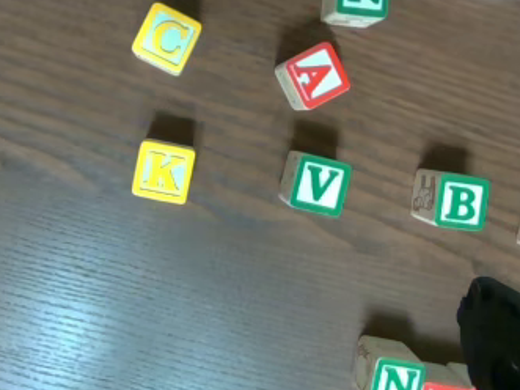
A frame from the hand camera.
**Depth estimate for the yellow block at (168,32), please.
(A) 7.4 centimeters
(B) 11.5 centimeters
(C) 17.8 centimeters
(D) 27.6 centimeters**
(D) 27.6 centimeters

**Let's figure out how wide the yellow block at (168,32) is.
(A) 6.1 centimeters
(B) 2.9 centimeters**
(B) 2.9 centimeters

